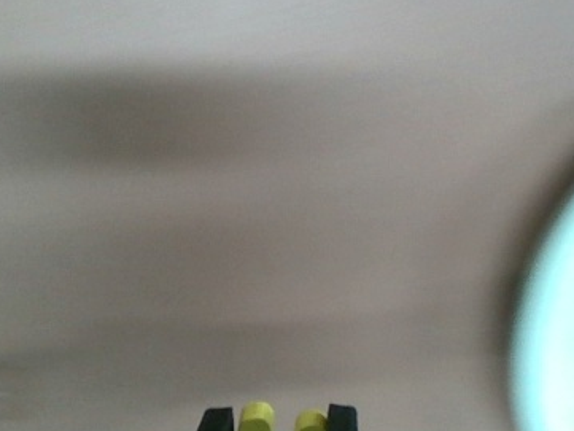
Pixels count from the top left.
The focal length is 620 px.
The spot at pixel [70, 167] is how far from the camera?
Answer:
roughly 20.3 cm
How far away from the viewer does the spot at pixel [104, 225] sit?
Answer:
roughly 20.9 cm
Say how far the spot at pixel [558, 428] is from the spot at pixel [480, 291].
Answer:
roughly 6.7 cm
Tell me how far it is between the spot at pixel [37, 374] and the spot at pixel [83, 322].
Answer:
roughly 2.6 cm
Range to the spot at pixel [376, 108]?
Answer:
roughly 21.0 cm
In this picture, how far from the camera is the spot at pixel [480, 291]?
Answer:
roughly 23.3 cm
Along the viewing direction, how far away is the spot at pixel [83, 322]?
Answer:
roughly 21.8 cm
